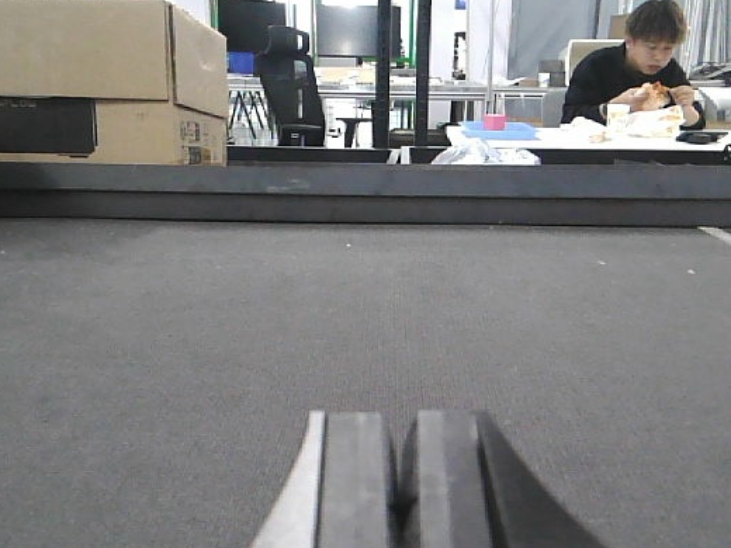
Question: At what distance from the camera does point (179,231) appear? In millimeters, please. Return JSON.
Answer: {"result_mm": 909}

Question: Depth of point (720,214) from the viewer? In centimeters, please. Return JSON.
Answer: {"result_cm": 91.1}

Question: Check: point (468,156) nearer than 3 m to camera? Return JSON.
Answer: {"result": true}

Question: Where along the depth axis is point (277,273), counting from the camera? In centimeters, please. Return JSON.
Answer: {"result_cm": 74.4}

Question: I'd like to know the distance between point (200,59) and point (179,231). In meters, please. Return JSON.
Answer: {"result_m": 0.278}

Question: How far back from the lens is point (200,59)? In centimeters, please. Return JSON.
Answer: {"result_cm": 102.0}

